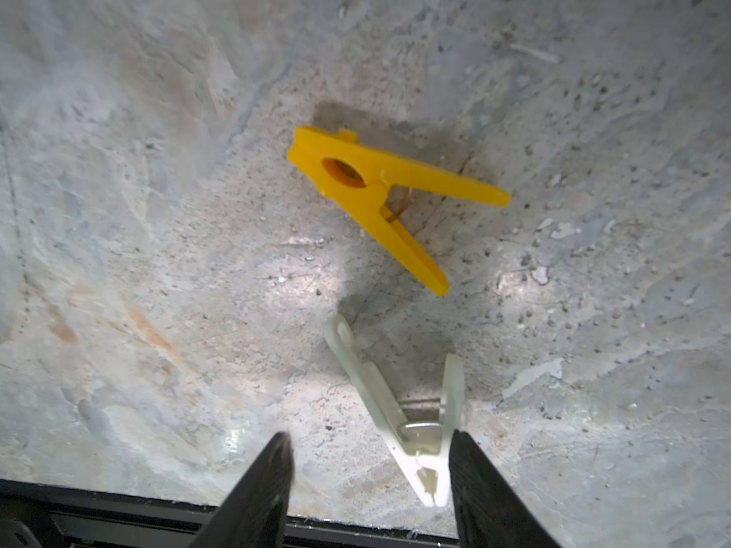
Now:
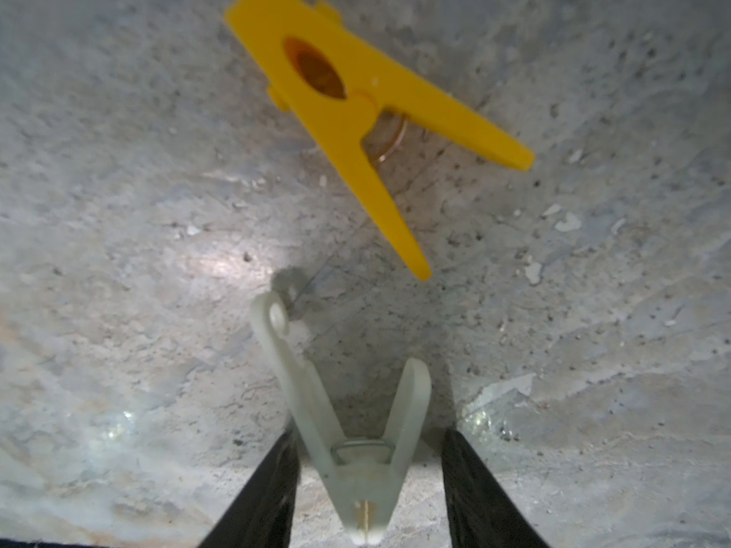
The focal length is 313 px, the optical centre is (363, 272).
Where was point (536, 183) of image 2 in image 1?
[526, 206]
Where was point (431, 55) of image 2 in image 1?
[424, 135]
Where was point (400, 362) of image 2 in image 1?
[441, 358]
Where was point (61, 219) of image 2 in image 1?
[205, 284]
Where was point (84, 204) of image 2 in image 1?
[217, 272]
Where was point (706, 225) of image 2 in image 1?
[701, 212]
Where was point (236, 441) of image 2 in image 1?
[328, 427]
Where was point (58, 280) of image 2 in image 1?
[206, 322]
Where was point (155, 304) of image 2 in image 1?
[263, 331]
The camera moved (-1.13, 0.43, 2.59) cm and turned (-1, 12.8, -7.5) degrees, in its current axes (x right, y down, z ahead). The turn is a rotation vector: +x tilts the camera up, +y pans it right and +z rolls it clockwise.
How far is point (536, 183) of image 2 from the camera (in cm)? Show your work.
Match in image 1: (526, 206)
Lens distortion: small
Corrected for the turn = (526, 206) rotated by (1, -12.8, 7.5) degrees = (452, 222)
Parallax in x = 452 − 536 = -84 px
Pixels from centre = 452 − 363 = 89 px
Depth = (focal length × move right − pixels from centre × move ahead) / parallax = (313 × (-1.13) − 89 × 2.59) / (-84) = (-353.69 − 230.51) / (-84) = -584.2 / (-84) = 7.0 cm
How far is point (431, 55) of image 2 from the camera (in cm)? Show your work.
Match in image 1: (424, 135)
Lens distortion: small, but non-square pixels can throw off triangulation
Depth ≈ 6.1 cm
